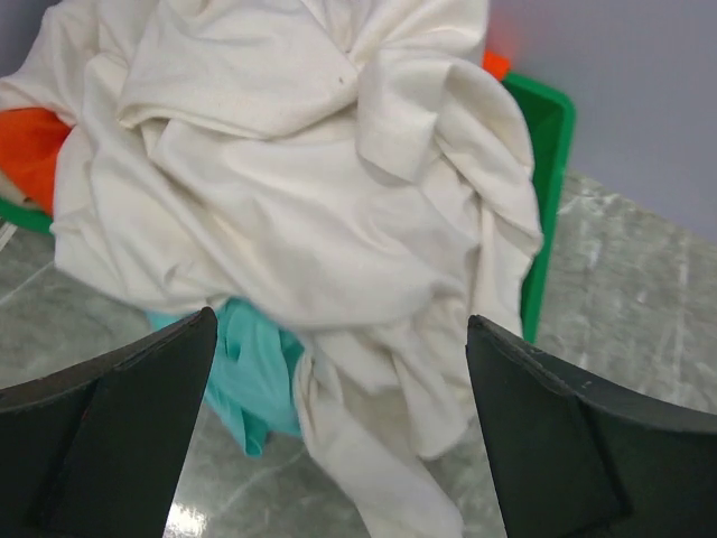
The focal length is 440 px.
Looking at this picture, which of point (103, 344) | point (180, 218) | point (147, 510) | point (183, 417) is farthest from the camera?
point (103, 344)

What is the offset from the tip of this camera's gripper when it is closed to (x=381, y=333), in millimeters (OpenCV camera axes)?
(19, 15, 81)

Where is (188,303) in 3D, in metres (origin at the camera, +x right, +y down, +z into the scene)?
(-0.091, 0.017, 0.237)

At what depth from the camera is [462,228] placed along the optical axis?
0.878 ft

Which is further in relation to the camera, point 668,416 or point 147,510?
point 147,510

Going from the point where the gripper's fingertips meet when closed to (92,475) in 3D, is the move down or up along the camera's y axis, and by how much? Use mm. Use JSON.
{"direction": "down", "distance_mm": 21}

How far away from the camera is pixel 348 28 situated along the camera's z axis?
10.31 inches

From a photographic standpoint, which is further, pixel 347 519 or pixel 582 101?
pixel 582 101

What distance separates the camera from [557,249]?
1.333ft

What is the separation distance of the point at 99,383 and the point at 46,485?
20 millimetres

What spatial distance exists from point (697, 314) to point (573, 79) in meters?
0.26

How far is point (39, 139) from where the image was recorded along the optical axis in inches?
10.41

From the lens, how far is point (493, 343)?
121 millimetres

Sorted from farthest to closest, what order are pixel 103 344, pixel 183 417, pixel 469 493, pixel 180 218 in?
pixel 469 493 > pixel 103 344 > pixel 180 218 > pixel 183 417

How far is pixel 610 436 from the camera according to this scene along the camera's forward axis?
6.5cm

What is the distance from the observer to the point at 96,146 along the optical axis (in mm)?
233

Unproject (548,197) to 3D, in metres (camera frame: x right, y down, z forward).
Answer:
(0.152, -0.059, 0.346)

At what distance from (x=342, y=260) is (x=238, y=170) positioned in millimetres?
75

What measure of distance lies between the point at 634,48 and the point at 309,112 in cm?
24.8

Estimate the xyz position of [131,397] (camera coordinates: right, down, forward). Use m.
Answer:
(-0.050, 0.028, 0.096)

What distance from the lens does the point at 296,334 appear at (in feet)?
0.79

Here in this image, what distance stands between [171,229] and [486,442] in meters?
0.18

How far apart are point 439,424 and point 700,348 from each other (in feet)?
1.03

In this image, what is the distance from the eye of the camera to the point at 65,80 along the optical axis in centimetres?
25.7

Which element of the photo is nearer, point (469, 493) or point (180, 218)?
point (180, 218)

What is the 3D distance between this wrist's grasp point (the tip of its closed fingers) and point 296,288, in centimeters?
7.2

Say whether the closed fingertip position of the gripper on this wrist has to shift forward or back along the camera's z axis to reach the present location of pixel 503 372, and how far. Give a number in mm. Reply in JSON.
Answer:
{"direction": "back", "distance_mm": 38}
